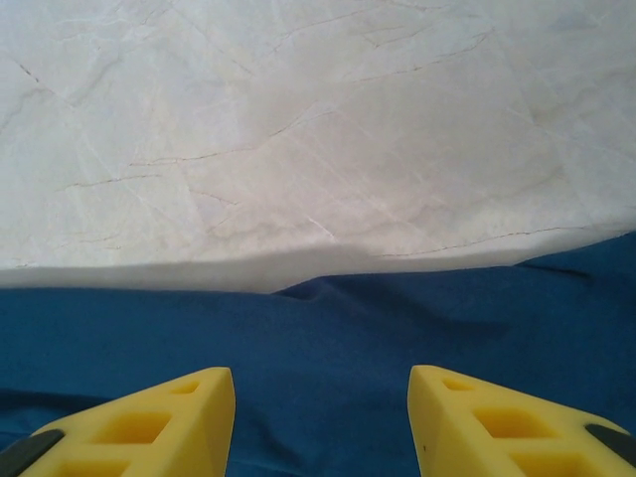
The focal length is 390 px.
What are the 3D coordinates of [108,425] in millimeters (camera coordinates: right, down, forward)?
(-36, 33, 68)

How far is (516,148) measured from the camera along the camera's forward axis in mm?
149

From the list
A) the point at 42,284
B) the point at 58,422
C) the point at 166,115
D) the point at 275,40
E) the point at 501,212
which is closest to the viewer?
the point at 58,422

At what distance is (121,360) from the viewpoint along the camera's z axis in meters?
0.207

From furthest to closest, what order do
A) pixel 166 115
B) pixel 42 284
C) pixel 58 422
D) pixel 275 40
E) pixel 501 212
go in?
pixel 42 284 > pixel 166 115 > pixel 275 40 > pixel 501 212 > pixel 58 422

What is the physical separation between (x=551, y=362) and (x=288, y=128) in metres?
0.143

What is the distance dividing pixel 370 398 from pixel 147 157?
0.526 ft

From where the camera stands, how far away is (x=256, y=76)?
0.590 ft

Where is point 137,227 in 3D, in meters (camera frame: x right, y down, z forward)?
(-0.093, -0.007, 0.206)

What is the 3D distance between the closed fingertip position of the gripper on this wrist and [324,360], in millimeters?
83

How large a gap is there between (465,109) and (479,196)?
3.5 cm

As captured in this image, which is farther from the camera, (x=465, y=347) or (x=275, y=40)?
(x=275, y=40)

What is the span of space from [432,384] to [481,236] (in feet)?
0.303

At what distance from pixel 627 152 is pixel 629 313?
5.7 cm

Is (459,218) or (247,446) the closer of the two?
(459,218)

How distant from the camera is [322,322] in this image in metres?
0.173

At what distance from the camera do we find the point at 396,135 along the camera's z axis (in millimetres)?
162

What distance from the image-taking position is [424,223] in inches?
6.34

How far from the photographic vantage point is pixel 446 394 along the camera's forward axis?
74 millimetres

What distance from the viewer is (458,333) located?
15.5 centimetres

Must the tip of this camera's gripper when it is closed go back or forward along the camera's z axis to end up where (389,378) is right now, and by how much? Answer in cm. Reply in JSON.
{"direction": "forward", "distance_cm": 7.2}

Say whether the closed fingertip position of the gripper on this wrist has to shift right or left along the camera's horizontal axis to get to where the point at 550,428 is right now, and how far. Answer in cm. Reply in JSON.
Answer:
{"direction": "right", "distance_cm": 3.7}

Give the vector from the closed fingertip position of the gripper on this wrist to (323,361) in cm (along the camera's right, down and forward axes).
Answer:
(0.3, 1.9, 8.1)

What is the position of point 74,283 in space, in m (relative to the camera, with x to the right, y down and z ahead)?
(-0.137, 0.025, 0.222)

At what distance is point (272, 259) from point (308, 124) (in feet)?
0.209

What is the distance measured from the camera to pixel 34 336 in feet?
0.731

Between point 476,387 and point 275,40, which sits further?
point 275,40
